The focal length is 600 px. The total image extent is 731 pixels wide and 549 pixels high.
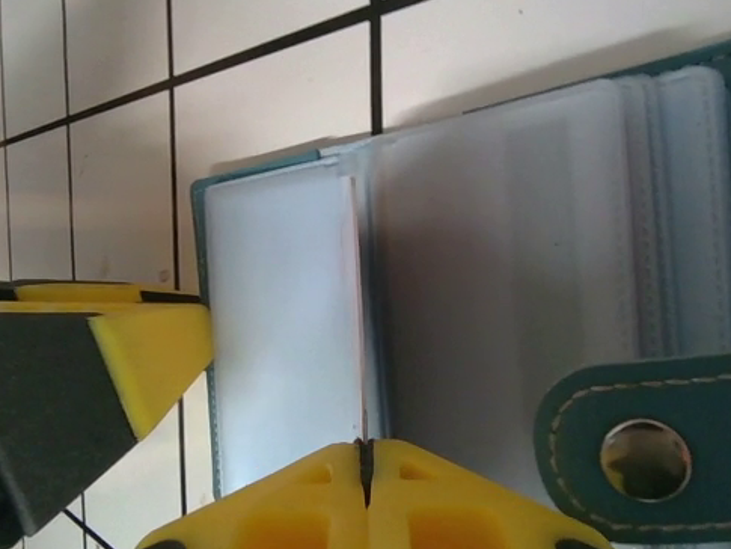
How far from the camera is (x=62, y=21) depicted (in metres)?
0.277

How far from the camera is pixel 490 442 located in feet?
0.387

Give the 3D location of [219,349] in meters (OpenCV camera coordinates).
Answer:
(-0.044, 0.022, 0.178)

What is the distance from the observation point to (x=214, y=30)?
0.622ft

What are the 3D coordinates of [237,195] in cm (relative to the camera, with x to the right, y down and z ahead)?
(-3.7, -2.3, 16.9)

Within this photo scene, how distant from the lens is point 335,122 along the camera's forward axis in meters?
0.155

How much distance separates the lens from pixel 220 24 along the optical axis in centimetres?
18.7

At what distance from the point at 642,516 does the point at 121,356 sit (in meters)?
0.125

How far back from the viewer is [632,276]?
0.314 ft

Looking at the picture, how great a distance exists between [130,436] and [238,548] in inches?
3.91

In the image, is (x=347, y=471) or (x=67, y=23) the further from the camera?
(x=67, y=23)

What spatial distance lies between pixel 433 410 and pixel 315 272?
0.146ft

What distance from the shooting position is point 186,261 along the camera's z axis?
0.696ft

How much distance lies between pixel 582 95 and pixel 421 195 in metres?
0.038

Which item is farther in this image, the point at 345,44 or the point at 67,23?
the point at 67,23

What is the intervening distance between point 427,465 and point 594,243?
0.046 metres

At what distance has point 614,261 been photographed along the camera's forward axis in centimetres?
9.7

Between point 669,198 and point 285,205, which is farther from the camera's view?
point 285,205

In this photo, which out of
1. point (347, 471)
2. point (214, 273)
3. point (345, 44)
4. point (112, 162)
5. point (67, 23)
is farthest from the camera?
point (67, 23)

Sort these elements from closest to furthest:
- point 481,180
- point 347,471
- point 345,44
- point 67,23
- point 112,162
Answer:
point 347,471 < point 481,180 < point 345,44 < point 112,162 < point 67,23

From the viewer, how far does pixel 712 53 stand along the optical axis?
0.306 feet

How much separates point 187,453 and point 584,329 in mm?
166

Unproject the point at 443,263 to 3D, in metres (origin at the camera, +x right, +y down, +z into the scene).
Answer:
(0.016, -0.002, 0.122)
